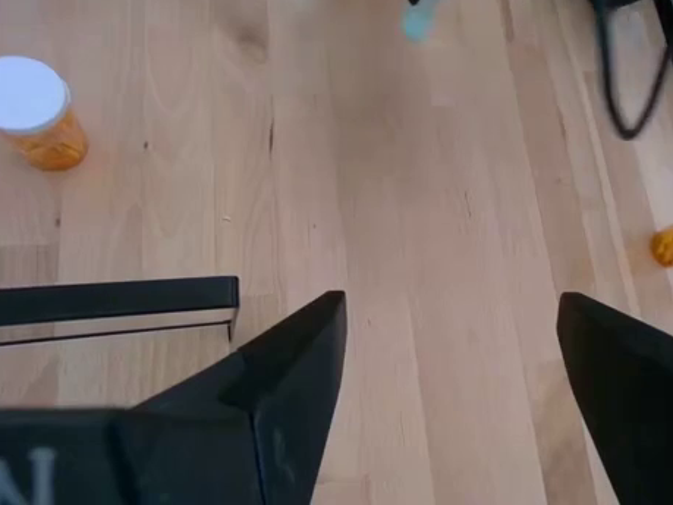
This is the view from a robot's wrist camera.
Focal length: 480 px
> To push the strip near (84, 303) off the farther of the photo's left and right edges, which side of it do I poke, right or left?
left
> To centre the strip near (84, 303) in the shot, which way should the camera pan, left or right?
left
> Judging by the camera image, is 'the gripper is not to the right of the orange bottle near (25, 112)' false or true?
false
